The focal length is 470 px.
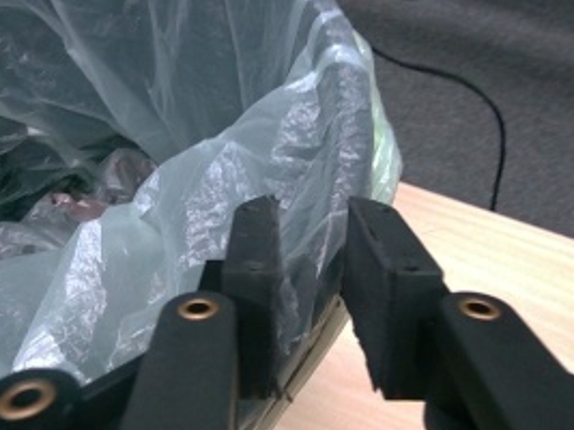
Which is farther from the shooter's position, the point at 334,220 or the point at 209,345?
the point at 334,220

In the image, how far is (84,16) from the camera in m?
0.21

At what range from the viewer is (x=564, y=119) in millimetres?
1275

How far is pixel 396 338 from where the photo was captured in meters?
0.08

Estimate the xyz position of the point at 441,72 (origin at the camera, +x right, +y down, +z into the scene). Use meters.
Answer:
(0.443, -0.410, 1.338)

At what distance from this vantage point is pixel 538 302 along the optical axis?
15.30 inches

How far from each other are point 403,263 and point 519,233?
39.0 cm

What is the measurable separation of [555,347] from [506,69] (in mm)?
1188

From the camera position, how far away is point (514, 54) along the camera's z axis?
4.523ft

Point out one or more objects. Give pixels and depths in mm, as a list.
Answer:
- bag (140, 52): 228 mm

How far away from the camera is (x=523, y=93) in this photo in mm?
1312

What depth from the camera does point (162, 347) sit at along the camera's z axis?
0.06 metres

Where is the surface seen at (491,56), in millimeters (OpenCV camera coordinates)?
(599, -464, 1373)

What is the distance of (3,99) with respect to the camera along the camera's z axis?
226 millimetres

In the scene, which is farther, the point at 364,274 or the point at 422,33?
the point at 422,33

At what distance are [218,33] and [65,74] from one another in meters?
0.09

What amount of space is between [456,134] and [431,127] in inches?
2.70

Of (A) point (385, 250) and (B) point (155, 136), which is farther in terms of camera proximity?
(B) point (155, 136)
